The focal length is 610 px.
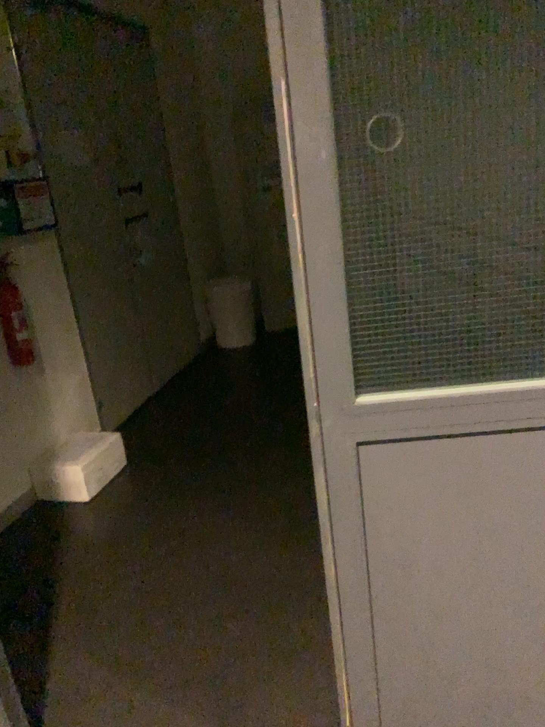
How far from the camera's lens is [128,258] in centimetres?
402

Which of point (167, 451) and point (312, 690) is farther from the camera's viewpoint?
point (167, 451)

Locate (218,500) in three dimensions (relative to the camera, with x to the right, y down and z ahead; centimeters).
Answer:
(-25, 68, 286)

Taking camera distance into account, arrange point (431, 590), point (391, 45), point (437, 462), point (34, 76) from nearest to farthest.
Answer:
point (391, 45) < point (437, 462) < point (431, 590) < point (34, 76)

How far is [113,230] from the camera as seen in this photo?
386cm

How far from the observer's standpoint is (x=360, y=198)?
1.06 m

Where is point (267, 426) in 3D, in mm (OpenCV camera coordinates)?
(-26, 412, 3568)

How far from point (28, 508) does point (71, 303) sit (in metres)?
1.11

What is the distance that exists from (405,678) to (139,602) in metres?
1.19

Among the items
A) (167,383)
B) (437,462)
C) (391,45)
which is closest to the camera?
(391,45)

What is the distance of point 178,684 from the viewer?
6.13 ft

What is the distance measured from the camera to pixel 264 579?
2.29m

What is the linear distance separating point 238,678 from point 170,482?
1322 millimetres

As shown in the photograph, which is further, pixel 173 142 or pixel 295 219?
pixel 173 142

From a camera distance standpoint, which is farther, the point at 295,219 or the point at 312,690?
the point at 312,690

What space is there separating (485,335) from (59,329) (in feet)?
8.58

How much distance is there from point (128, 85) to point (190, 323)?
5.89 ft

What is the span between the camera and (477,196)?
3.46 feet

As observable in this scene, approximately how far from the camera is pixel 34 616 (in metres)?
2.18

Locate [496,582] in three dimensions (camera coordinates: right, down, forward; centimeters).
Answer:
(47, 47, 128)

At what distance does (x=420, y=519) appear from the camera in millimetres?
1238

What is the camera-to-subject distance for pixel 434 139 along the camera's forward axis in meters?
1.02

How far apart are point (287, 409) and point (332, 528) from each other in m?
2.51
